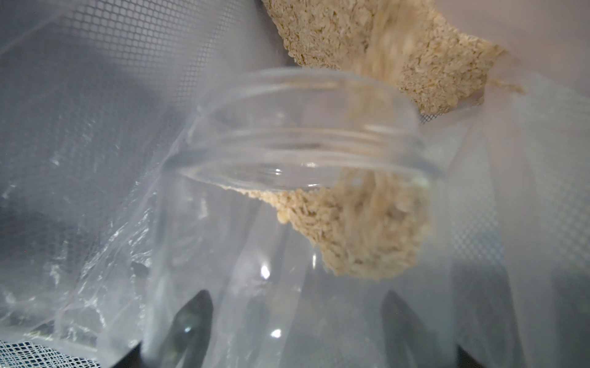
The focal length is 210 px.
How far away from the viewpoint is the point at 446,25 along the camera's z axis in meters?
0.118

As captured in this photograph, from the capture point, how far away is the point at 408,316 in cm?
9.3

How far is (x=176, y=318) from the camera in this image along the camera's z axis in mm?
79

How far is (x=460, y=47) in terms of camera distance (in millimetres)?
124

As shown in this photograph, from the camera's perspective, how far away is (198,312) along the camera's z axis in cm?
8.9

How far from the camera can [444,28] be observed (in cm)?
11.9

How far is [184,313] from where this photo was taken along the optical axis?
86 mm

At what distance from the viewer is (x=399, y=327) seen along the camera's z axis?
3.49 inches

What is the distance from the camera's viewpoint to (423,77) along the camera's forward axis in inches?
5.61
